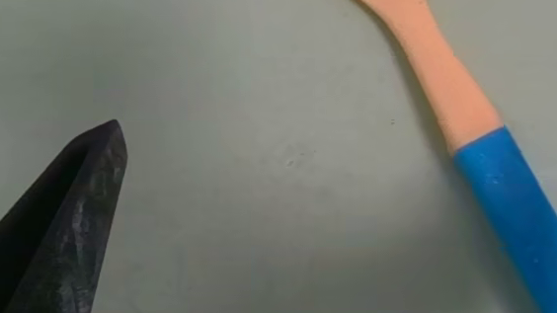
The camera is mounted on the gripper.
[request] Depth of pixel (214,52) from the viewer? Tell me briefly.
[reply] Along the camera's viewing axis, pixel (214,52) is 175 millimeters out.
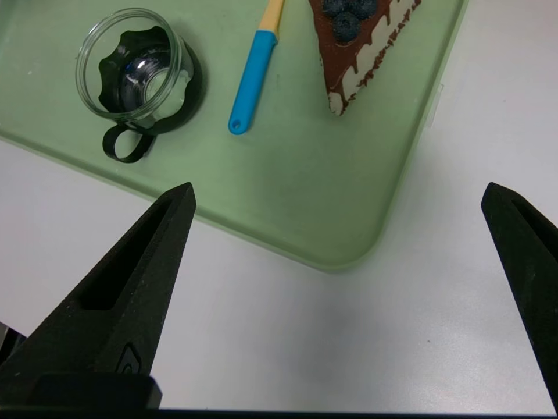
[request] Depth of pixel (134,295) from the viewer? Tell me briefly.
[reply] Along the camera's viewing axis, pixel (134,295) is 82 millimeters out.
